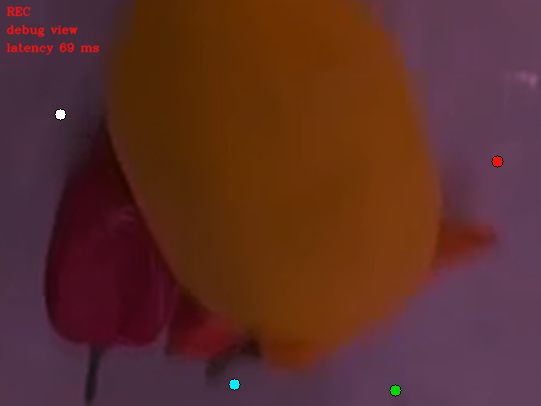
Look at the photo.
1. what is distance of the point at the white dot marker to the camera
6.3 inches or so.
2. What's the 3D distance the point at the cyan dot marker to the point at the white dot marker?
Straight line: 2.8 inches.
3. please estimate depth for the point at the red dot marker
Depth: 6.8 inches.
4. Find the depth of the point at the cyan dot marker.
I'd estimate 7.8 inches.
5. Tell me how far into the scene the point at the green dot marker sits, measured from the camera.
The camera is 7.9 inches from the point at the green dot marker.
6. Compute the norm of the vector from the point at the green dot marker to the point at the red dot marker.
Around 2.3 inches, point to point.
